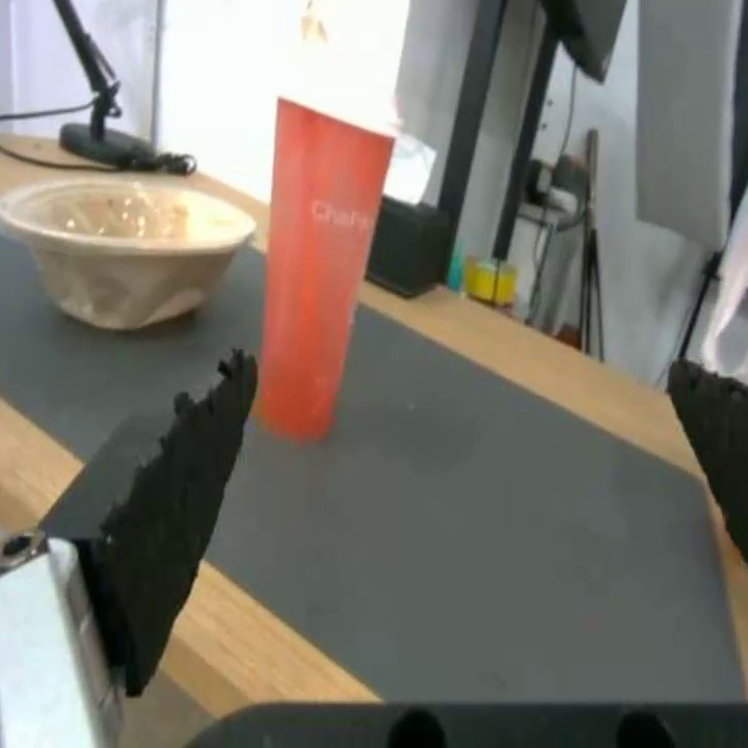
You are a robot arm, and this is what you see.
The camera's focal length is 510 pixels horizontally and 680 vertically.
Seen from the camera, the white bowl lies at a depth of 37.9 centimeters.
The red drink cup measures 6.4 centimeters across.
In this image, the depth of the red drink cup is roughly 30.1 centimeters.
